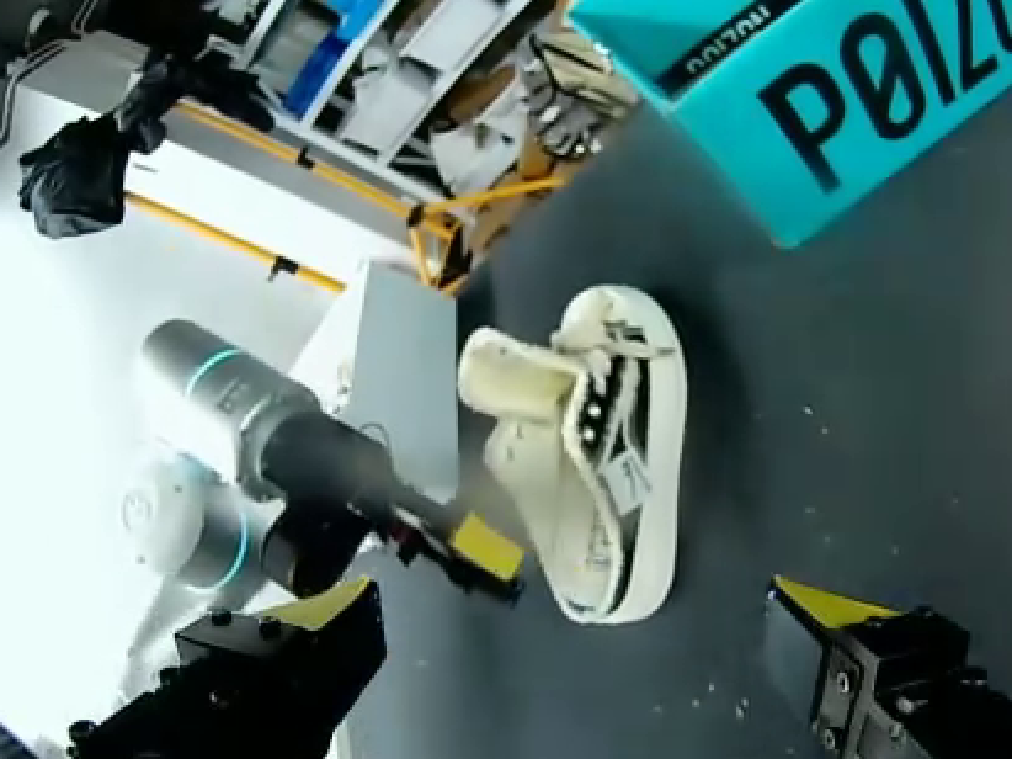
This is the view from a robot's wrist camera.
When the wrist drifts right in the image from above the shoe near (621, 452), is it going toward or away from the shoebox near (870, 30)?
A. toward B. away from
A
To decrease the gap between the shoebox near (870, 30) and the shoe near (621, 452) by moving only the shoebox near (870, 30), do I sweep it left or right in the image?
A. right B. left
B
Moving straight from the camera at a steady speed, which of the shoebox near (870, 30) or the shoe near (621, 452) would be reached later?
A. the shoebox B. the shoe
B
